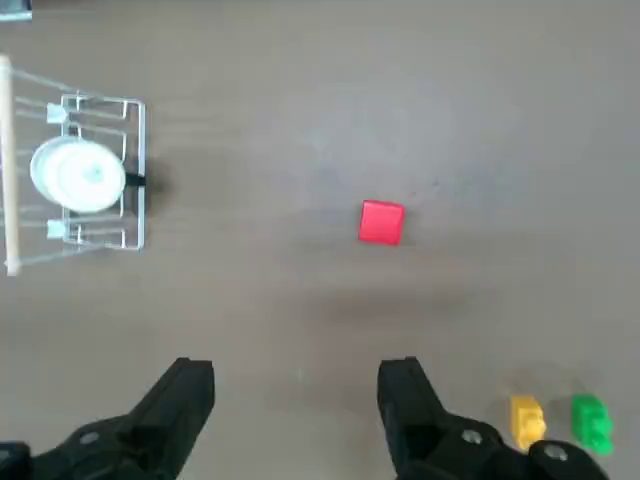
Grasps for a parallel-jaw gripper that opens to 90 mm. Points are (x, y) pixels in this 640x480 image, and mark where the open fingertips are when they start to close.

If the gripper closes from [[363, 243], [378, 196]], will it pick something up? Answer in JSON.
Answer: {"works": true}

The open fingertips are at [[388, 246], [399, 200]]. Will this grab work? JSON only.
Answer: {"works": true}

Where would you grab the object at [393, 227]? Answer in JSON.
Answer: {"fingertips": [[353, 218], [408, 225]]}

